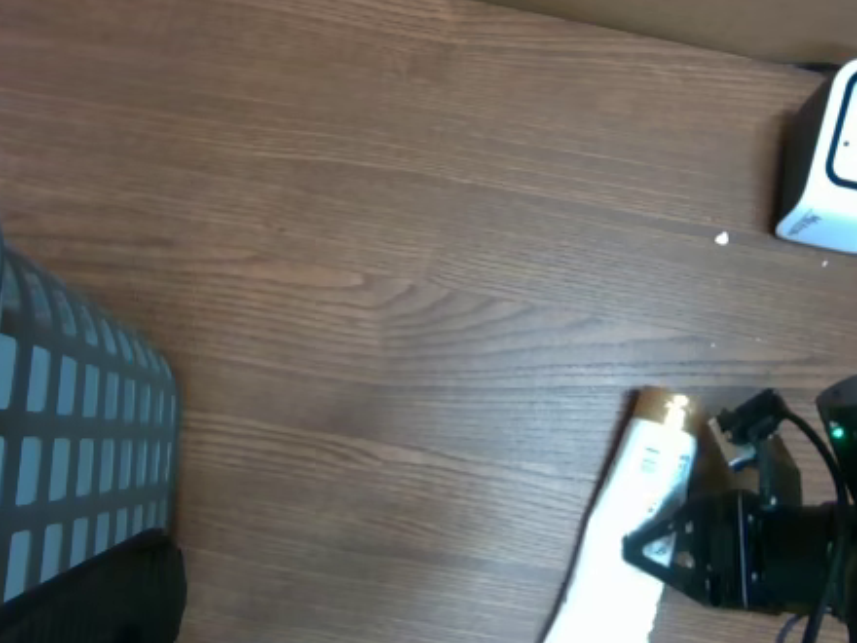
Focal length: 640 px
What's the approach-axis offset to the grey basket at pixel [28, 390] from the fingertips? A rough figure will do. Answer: Roughly 14 cm
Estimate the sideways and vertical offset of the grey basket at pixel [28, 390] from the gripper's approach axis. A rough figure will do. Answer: Left 18 cm; down 5 cm
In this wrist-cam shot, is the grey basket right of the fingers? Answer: No
